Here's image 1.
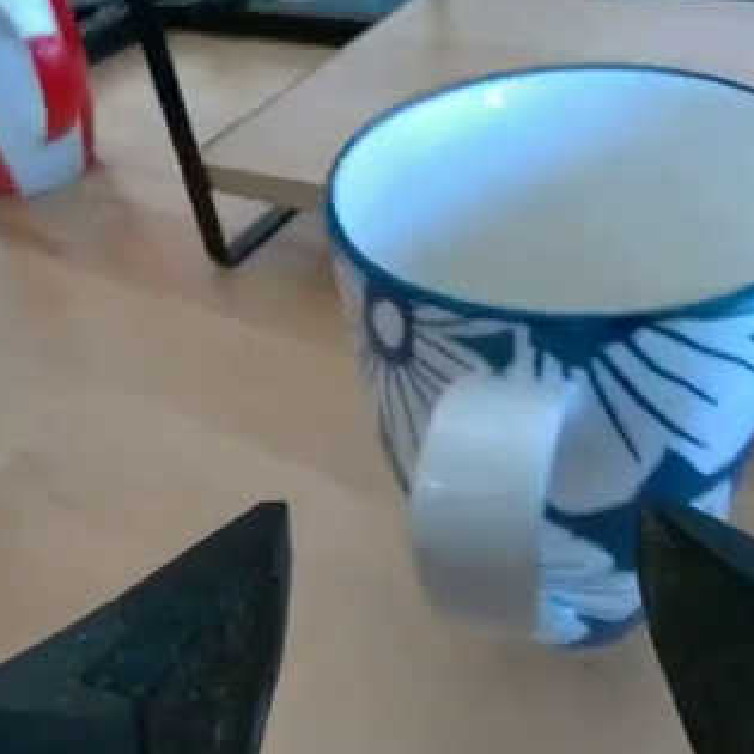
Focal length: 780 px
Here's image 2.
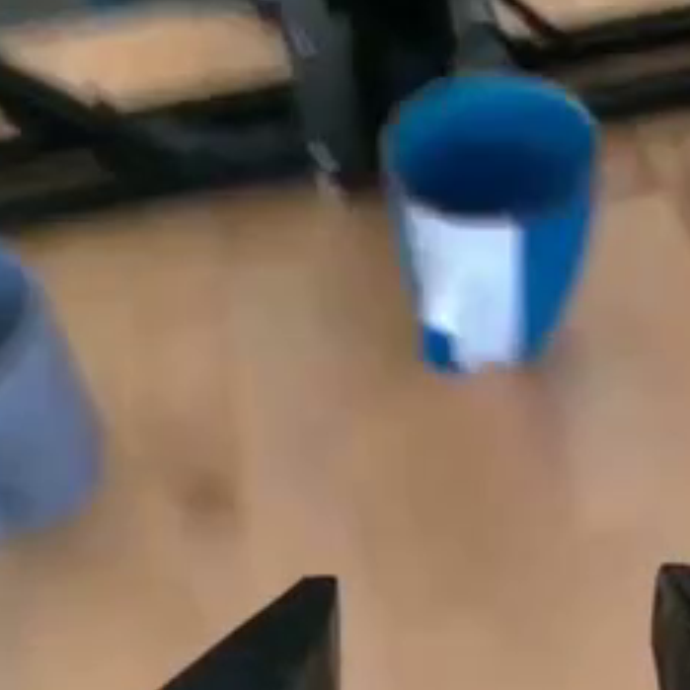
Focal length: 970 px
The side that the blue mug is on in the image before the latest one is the right.
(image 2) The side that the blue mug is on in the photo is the right.
